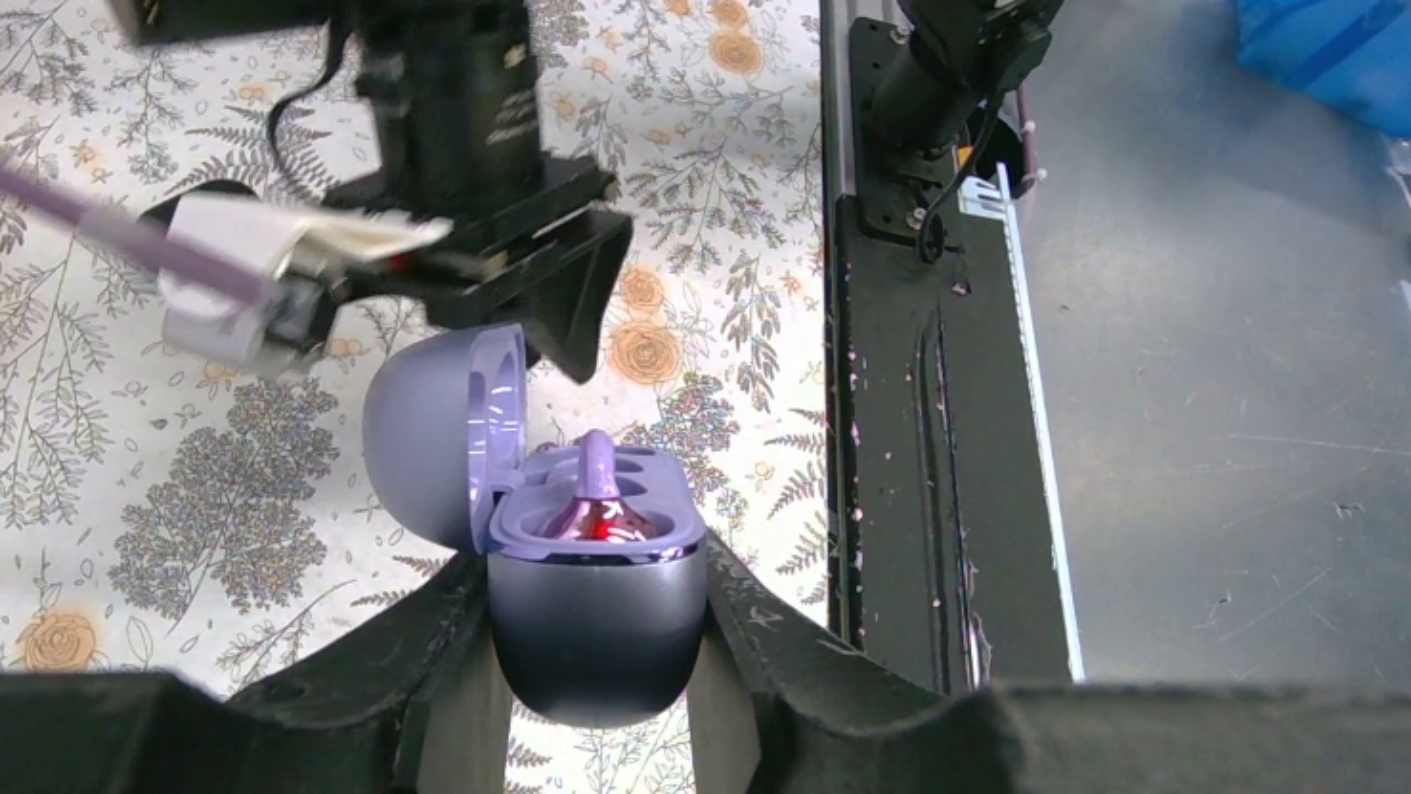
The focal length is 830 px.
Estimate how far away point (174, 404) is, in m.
0.40
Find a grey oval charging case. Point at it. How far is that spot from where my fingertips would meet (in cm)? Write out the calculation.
Where the fingertips would meet: at (599, 543), depth ≈ 14.9 cm
Grey oval charging case: at (599, 603), depth ≈ 9.2 cm
Ahead = object depth - fingertip depth = 9.2 - 14.9 = -5.7 cm
Right of the fingertips ≈ 0.1 cm
Down from the fingertips ≈ 0.0 cm
Straight-line distance = √(ahead² + right² + down²) = √((-5.7)² + 0.1² + 0.0²) = 5.7 cm
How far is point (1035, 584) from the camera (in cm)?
45.0
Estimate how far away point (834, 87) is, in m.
0.59
